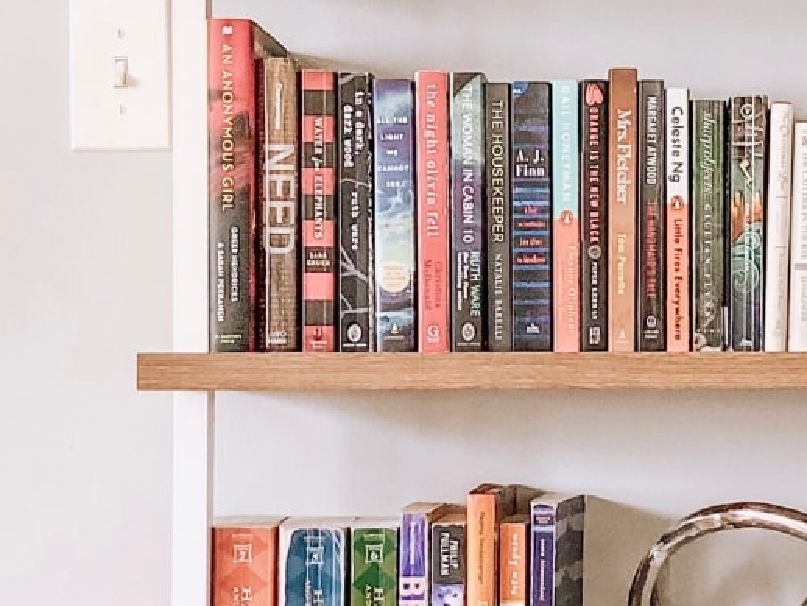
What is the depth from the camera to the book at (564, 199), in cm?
103.8
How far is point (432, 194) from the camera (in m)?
1.038
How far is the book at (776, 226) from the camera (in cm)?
105.1
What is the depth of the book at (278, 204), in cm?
103.4
